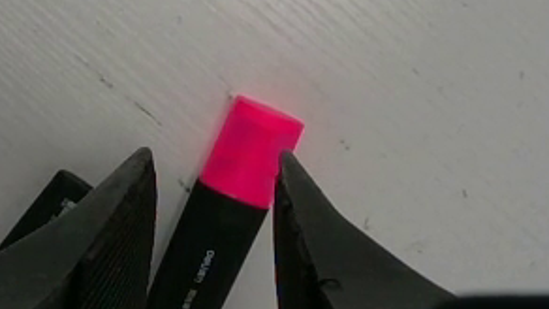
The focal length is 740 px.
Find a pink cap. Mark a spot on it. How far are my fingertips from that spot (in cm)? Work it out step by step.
Where the fingertips would meet: at (213, 167), depth ≈ 14.9 cm
Pink cap: at (254, 138), depth ≈ 25.4 cm
Ahead = object depth - fingertip depth = 25.4 - 14.9 = 10.5 cm
Right of the fingertips ≈ 1.0 cm
Down from the fingertips ≈ 0.2 cm
Straight-line distance = sqrt(ahead^2 + right^2 + down^2) = sqrt(10.5^2 + 1.0^2 + 0.2^2) = 10.5 cm
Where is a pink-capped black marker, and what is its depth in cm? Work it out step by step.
Position in the image: (230, 200)
Edge pixels: (177, 228), (243, 260)
Size in pixels = sqrt((243 - 177)^2 + (260 - 228)^2) = 73 px
Actual size ≈ 2.6 cm
Distance = focal length * actual size / size in pixels = 740 * 2.6 / 73 = 26.4 cm
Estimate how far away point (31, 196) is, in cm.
25.7
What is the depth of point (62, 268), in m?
0.088
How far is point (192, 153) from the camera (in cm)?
26.3
